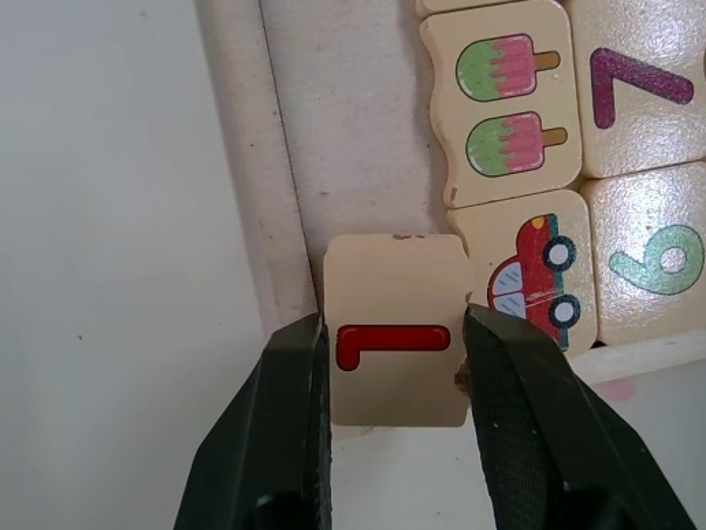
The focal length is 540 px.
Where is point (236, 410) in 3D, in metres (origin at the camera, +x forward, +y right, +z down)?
(0.070, -0.015, 0.019)

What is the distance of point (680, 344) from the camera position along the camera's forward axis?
11.6 centimetres

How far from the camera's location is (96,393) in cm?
10.4

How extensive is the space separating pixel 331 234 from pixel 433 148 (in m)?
0.025

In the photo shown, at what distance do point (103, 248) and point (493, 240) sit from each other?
0.074 m

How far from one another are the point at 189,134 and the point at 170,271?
2.6 centimetres

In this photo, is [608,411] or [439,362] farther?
[439,362]

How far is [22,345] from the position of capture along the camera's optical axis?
10.1 cm

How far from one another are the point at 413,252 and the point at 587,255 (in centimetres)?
3.8

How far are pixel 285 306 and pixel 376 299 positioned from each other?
0.020m

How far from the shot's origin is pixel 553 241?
0.106 metres

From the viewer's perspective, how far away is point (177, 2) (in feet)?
0.306

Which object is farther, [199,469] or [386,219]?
[386,219]

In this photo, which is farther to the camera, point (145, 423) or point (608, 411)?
point (145, 423)

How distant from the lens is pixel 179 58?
9.5 cm

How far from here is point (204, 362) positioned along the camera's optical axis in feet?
0.348

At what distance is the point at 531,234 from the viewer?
0.105 meters

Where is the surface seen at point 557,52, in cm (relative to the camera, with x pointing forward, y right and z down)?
(9.9, 3.8, -3.9)

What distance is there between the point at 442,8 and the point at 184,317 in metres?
0.074

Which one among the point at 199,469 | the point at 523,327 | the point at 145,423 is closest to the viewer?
the point at 199,469

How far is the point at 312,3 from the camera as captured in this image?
0.095 metres

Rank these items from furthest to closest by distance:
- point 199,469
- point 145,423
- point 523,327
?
point 145,423 → point 523,327 → point 199,469

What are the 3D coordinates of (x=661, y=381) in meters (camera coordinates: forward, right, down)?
(0.120, 0.069, 0.026)
